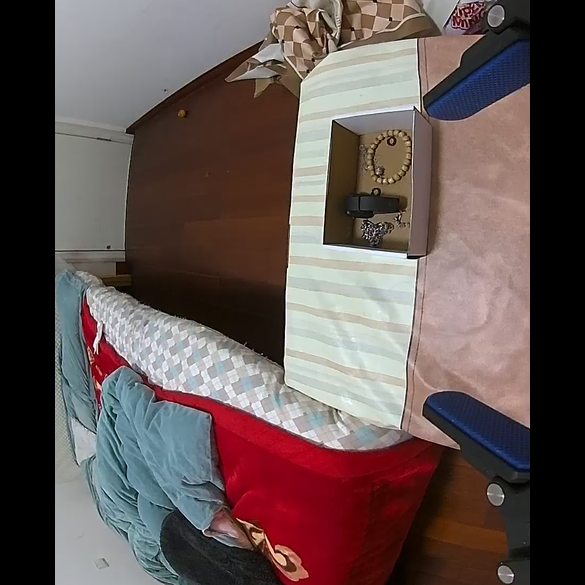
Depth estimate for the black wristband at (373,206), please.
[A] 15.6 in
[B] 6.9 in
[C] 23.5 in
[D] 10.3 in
A
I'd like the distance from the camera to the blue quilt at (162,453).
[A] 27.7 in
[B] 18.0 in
A
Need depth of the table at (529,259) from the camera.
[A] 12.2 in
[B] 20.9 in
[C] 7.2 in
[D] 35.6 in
A
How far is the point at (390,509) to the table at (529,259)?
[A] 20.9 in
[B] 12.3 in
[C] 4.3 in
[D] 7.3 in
A
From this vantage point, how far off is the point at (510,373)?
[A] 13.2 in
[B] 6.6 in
A
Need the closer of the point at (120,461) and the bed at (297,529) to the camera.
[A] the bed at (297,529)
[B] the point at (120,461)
A
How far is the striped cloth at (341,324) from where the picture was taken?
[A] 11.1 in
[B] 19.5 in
B
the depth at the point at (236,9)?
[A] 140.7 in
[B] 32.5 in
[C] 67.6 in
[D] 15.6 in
B
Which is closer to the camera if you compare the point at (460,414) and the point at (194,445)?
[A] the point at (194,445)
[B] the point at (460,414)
B
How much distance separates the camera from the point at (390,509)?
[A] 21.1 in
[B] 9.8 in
A
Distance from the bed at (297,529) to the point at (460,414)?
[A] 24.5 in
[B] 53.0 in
A
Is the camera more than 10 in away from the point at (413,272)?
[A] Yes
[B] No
A
